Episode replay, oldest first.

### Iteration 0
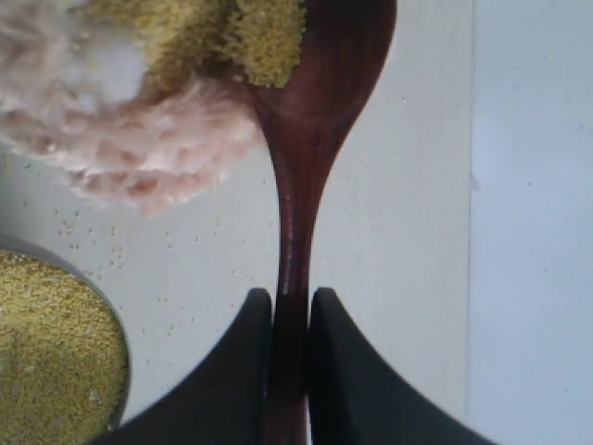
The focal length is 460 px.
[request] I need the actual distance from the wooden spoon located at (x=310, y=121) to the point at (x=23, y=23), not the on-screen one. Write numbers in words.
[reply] seven centimetres
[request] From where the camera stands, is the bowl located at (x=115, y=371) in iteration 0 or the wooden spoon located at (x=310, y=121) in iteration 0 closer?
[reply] the wooden spoon
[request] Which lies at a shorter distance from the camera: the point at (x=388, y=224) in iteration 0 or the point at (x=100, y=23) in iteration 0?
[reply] the point at (x=100, y=23) in iteration 0

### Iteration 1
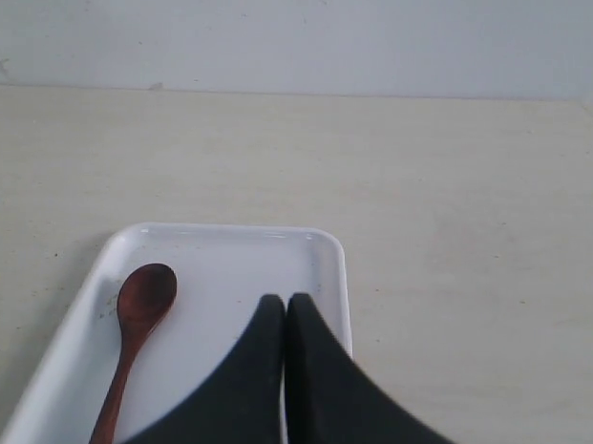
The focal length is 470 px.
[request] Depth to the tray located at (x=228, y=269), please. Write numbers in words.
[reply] forty centimetres
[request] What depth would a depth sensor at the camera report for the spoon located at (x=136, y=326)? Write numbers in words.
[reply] thirty-three centimetres
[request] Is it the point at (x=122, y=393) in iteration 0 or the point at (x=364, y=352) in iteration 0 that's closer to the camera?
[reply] the point at (x=364, y=352) in iteration 0
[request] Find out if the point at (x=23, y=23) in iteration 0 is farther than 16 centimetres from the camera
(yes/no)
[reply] no
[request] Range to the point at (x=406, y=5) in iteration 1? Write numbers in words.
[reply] sixty-one centimetres
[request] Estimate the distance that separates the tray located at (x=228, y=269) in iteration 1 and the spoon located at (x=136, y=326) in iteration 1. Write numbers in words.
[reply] nine centimetres
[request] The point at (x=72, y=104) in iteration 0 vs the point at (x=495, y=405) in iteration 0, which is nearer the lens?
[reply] the point at (x=72, y=104) in iteration 0
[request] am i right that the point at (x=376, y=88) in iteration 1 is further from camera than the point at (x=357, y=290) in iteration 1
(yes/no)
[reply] yes
